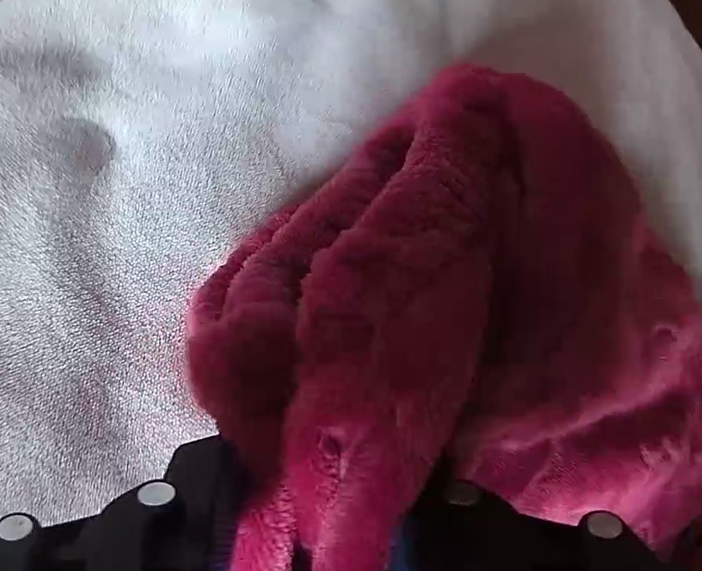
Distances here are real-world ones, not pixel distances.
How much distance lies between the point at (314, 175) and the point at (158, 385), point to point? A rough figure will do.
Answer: 8cm.
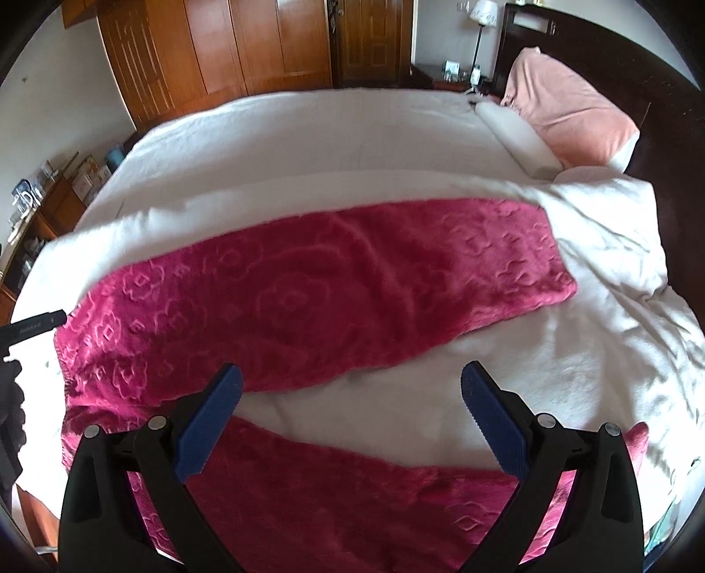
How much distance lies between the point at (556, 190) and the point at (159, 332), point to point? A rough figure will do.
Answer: 75cm.
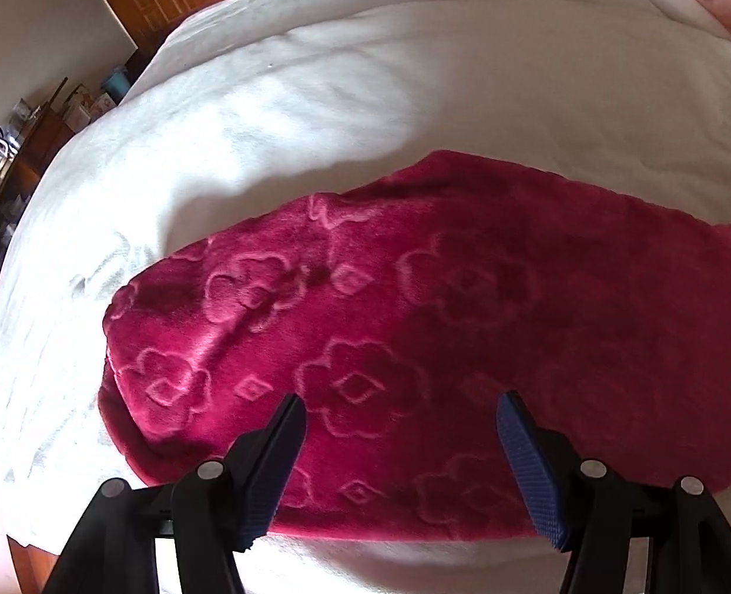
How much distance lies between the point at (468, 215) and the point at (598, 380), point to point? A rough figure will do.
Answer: 14cm.
